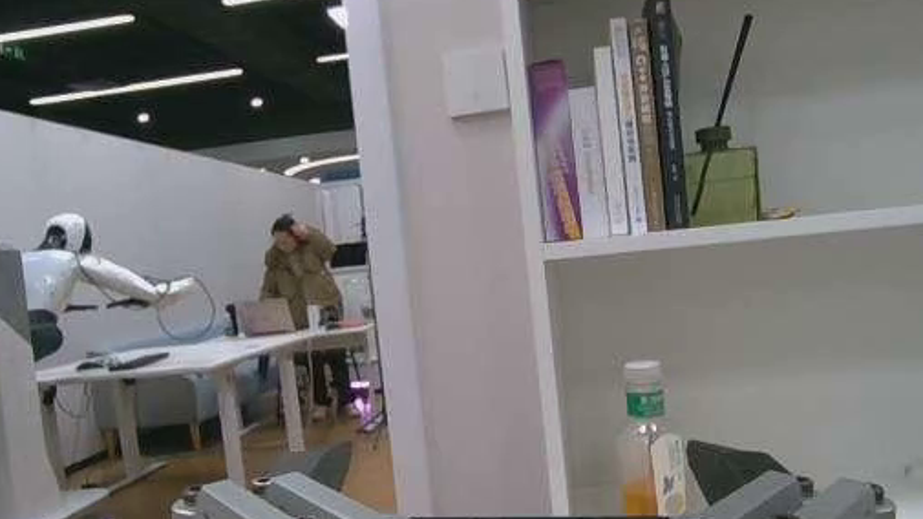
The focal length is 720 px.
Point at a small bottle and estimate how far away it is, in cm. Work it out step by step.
Position in the image: (653, 485)
Edges: (619, 440), (677, 436)
Span in the image = √((677 - 619)² + (440 - 436)²) = 58 px
Real span ≈ 6.2 cm
Depth = focal length · real span / span in the image = 720 · 6.2 / 58 = 77.0 cm
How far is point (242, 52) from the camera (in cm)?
677.7
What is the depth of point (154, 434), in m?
4.535
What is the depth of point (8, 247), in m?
2.486
